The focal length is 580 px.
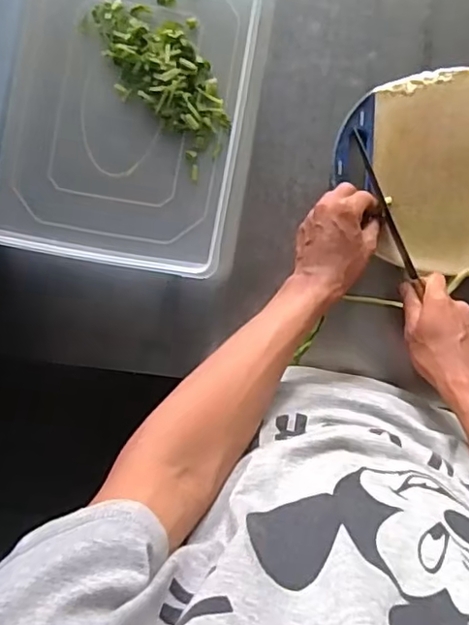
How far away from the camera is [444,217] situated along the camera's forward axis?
61.3 centimetres

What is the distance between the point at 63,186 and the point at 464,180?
17.71 inches

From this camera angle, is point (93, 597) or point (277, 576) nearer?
point (93, 597)

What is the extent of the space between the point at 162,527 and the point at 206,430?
84mm

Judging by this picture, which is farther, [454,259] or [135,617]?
[454,259]

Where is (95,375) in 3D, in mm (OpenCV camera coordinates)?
(-365, 160, 1625)

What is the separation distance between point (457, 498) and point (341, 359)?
31.7 centimetres

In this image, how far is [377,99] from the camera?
60.6 cm

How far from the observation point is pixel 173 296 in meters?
0.65

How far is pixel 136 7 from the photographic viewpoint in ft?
2.09

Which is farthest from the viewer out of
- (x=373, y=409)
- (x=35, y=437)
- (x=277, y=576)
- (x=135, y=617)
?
(x=35, y=437)

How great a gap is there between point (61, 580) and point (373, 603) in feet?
0.48

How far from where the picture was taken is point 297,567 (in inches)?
12.86

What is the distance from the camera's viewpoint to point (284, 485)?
1.299 feet

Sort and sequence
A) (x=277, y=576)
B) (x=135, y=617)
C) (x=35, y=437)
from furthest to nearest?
(x=35, y=437), (x=277, y=576), (x=135, y=617)

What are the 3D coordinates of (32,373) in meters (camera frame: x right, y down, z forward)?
(-0.497, 0.144, 1.532)

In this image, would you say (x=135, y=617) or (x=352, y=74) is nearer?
(x=135, y=617)

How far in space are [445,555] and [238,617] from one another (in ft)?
0.48

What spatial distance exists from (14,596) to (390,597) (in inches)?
7.04

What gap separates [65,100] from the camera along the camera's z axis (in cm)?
65.8

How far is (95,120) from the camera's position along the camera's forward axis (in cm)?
65.1

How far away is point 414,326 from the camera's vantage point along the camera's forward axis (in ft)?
1.83

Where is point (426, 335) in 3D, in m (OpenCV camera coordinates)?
(0.183, 0.020, 0.537)
